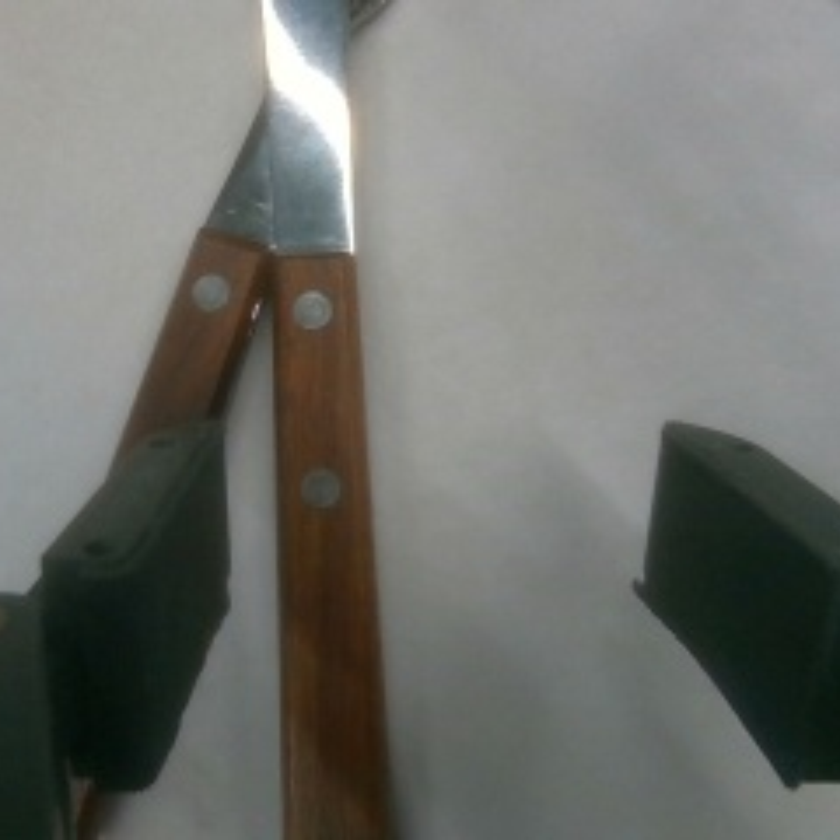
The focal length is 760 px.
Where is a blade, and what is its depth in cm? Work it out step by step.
Position in the image: (306, 222)
Edge pixels: (266, 126), (346, 125)
Apparent size = √((346 − 266)² + (126 − 125)²) = 80 px
Physical size ≈ 1.4 cm
Distance = focal length × physical size / apparent size = 760 × 1.4 / 80 = 13.3 cm
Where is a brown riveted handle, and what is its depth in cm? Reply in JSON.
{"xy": [337, 803], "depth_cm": 10.9}
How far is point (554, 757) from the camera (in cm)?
11.8
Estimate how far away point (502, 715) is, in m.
0.119
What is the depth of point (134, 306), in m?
0.131
